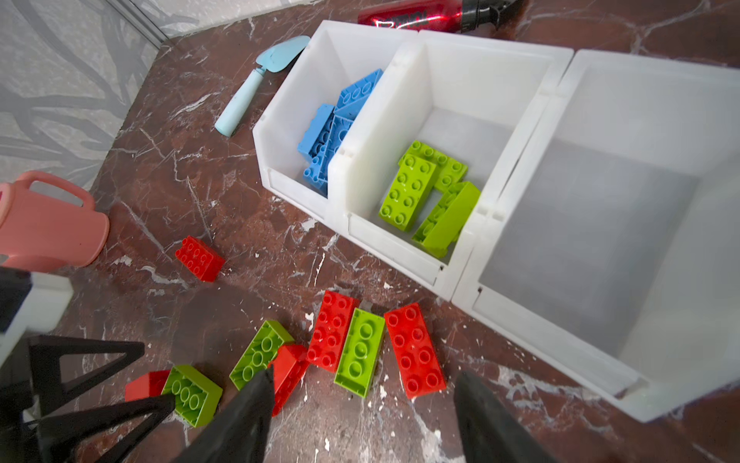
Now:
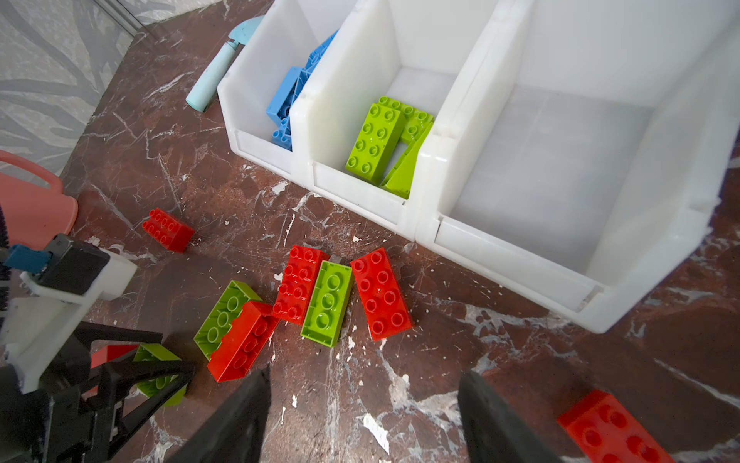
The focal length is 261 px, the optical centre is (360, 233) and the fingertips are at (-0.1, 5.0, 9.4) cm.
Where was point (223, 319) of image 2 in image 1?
[258, 359]
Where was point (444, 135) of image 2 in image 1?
[489, 214]
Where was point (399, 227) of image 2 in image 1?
[435, 288]
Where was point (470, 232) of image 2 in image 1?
[509, 307]
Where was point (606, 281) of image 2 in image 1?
[649, 374]
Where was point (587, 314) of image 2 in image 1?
[628, 403]
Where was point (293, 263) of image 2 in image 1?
[326, 309]
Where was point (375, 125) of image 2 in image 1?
[410, 176]
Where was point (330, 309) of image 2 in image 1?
[363, 358]
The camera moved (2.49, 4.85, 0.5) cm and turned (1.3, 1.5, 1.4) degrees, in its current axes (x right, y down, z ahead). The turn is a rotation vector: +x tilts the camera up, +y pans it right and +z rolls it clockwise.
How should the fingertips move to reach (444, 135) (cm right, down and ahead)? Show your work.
Same point in image 1: (489, 214)
Lens distortion: small
With the camera's turn undone = (489, 214) rotated by (-1.3, -1.5, -1.4) degrees = (480, 217)
Parallax in y = 217 - 135 = 82 px
Pixels from centre = 217 - 233 = -16 px
Depth = (focal length * move down - pixels from centre * move ahead) / parallax = (261 * 4.85 - (-16) * 0.5) / 82 = (1265.85 - (-8)) / 82 = 1273.85 / 82 = 15.5 cm
Right of the camera: about 5.1 cm
Down from the camera: about -5.5 cm
From the fingertips = (right, down, depth) - fingertips = (5.1, -5.5, 15.5) - (-0.1, 5.0, 9.4) = (5.2, -10.5, 6.1) cm
Between the fingers? no
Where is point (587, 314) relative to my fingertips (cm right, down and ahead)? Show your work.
Same point in image 1: (628, 403)
Lens distortion: small
With the camera's turn undone = (628, 403) rotated by (-1.3, -1.5, -1.4) degrees = (622, 400)
Parallax in y = 400 - 314 = 86 px
Pixels from centre = 400 - 233 = 167 px
Depth = (focal length * move down - pixels from centre * move ahead) / parallax = (261 * 4.85 - 167 * 0.5) / 86 = (1265.85 - 83.5) / 86 = 1182.35 / 86 = 13.7 cm
Right of the camera: about 12.0 cm
Down from the camera: about 4.0 cm
From the fingertips = (right, down, depth) - fingertips = (12.0, 4.0, 13.7) - (-0.1, 5.0, 9.4) = (12.1, -1.0, 4.3) cm
Between the fingers? no
